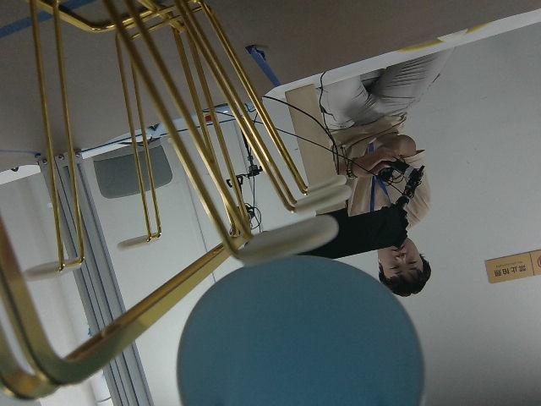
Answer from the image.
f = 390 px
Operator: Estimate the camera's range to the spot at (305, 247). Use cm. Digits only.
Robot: 11.4
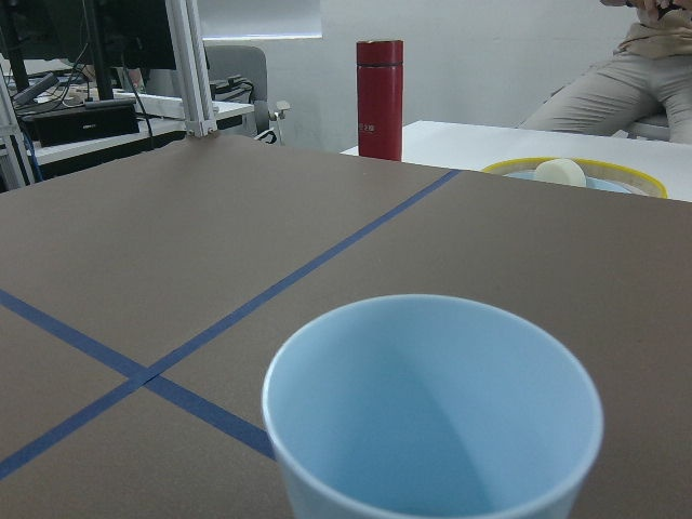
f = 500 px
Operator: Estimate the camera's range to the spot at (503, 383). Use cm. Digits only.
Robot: 14.6
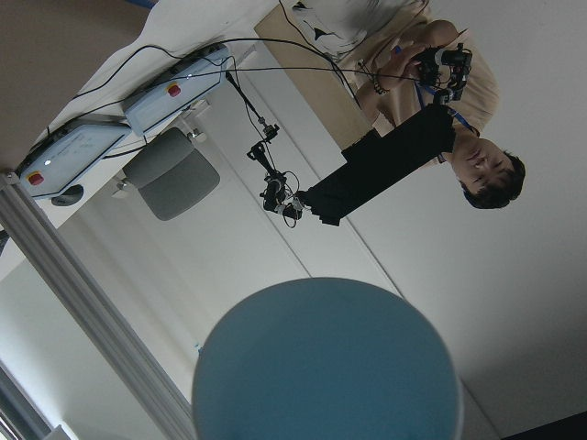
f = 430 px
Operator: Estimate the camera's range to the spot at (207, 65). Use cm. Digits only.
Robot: 103.9
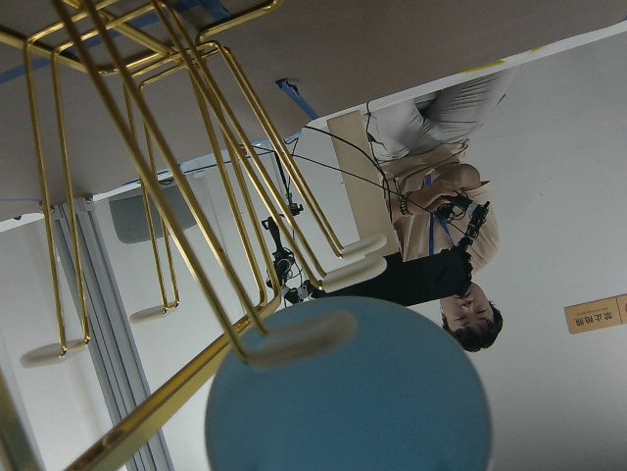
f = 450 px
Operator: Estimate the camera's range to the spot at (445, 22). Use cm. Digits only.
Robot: 38.7
